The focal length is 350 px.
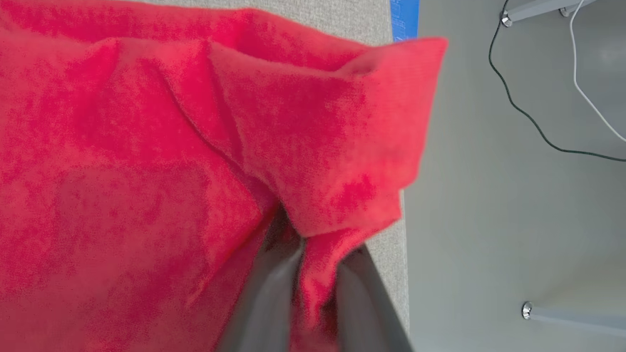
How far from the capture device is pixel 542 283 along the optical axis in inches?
38.52

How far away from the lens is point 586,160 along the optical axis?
1085mm

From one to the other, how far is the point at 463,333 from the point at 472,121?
20.44 inches

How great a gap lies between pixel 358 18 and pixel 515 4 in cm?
104.7

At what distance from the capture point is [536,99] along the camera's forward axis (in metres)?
1.015

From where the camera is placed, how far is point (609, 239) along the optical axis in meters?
1.103

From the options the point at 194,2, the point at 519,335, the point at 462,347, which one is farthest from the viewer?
the point at 519,335

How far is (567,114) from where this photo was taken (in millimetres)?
1063

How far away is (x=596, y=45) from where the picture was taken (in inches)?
44.59

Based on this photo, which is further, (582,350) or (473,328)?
(582,350)

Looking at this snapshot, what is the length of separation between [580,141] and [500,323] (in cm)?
61.3

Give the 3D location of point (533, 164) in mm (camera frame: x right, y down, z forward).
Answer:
(616, -31, 995)

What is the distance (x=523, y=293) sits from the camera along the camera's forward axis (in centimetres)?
95.2

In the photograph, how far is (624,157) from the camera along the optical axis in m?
1.166

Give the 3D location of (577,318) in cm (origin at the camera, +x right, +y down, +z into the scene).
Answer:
(68.0, 36.7, 91.8)

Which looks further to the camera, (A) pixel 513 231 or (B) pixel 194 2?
(A) pixel 513 231

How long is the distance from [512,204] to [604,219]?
41.1 centimetres

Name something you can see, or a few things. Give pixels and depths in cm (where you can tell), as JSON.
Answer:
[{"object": "shirt", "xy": [59, 159]}, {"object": "floor", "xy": [485, 209], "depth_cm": 90.4}]
